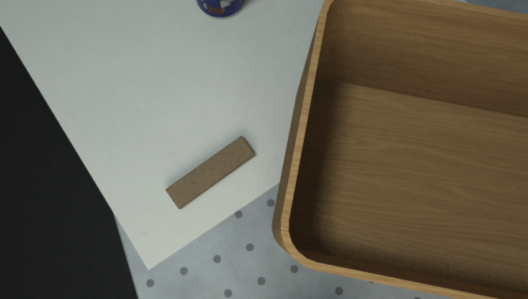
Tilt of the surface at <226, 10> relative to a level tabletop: 90°
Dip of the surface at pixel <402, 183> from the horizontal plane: 0°
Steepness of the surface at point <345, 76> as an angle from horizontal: 90°
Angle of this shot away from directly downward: 10°
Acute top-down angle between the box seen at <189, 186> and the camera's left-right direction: 36°
